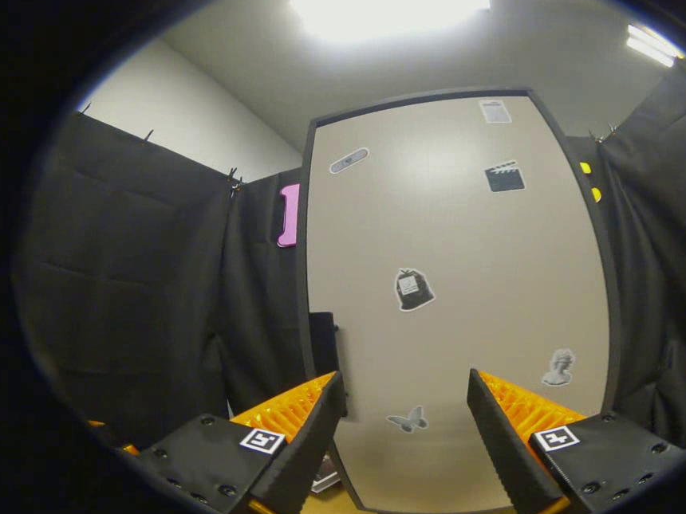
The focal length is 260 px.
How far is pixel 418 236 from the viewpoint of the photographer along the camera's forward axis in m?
0.270

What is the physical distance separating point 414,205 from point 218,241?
1.160 metres

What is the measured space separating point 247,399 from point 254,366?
21.1cm

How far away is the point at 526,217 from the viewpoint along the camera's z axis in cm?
21.4

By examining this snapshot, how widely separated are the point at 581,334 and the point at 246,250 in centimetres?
121.0

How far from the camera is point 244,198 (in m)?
1.245

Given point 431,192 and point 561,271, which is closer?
point 561,271

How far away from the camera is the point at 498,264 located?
0.221 metres

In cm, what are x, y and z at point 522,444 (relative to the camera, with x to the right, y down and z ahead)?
(5.9, 7.9, 5.1)

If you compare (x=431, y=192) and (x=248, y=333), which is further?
(x=248, y=333)

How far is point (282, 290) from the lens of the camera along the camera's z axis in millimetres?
1026

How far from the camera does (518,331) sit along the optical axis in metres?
0.197

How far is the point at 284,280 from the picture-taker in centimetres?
103.6

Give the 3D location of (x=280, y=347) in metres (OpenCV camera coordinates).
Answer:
(-0.273, 0.406, 0.973)

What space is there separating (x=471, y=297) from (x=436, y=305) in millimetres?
38

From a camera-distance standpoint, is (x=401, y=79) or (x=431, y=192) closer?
(x=431, y=192)

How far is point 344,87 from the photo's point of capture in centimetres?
172.4
